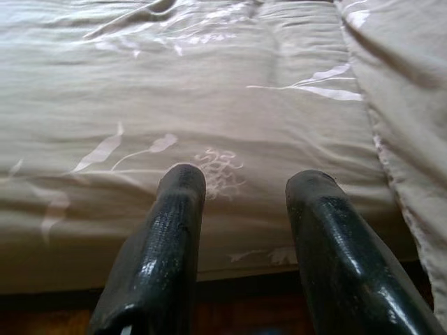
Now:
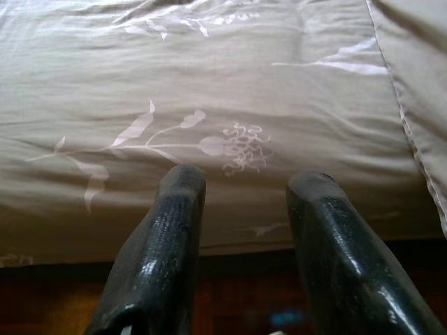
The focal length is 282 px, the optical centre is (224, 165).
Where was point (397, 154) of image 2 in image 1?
[371, 182]
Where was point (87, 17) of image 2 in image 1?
[55, 31]
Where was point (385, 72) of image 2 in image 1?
[360, 99]
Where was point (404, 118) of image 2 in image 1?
[380, 146]
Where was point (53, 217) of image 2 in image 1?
[4, 249]
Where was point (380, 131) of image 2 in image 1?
[355, 159]
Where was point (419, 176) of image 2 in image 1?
[394, 206]
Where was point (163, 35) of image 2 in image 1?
[136, 52]
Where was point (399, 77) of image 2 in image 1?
[374, 105]
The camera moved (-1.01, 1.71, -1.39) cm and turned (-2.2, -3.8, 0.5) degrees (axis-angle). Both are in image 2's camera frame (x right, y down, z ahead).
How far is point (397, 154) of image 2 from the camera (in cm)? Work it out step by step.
In image 1: (371, 182)
Lens distortion: small
Corrected for the turn = (371, 182) rotated by (2.2, 3.8, -0.5) degrees = (396, 170)
Shift in y = 170 - 154 = 16 px
Pixels from centre = 170 - 165 = 5 px
Depth = (focal length * move down - pixels from centre * move ahead) / shift = (282 * 1.71 - 5 * (-1.39)) / 16 = (482.22 - (-6.95)) / 16 = 489.17 / 16 = 30.6 cm
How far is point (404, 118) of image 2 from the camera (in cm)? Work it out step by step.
In image 1: (380, 146)
Lens distortion: small
Corrected for the turn = (380, 146) rotated by (2.2, 3.8, -0.5) degrees = (406, 133)
Shift in y = 133 - 118 = 15 px
Pixels from centre = 133 - 165 = -32 px
Depth = (focal length * move down - pixels from centre * move ahead) / shift = (282 * 1.71 - (-32) * (-1.39)) / 15 = (482.22 - 44.48) / 15 = 437.74 / 15 = 29.2 cm
